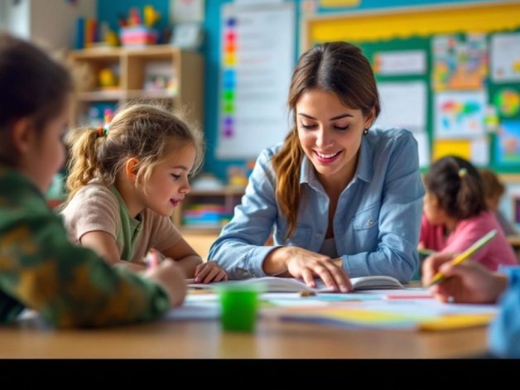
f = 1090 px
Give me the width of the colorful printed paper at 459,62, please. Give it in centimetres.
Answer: 30.7 cm
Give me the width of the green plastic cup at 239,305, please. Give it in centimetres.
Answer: 6.5 cm
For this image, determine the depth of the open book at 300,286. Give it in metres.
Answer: 2.219 m
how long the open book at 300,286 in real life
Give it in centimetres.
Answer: 43.8 cm
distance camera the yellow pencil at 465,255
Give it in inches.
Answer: 78.7 in
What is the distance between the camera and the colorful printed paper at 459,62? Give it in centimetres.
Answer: 484.1 cm
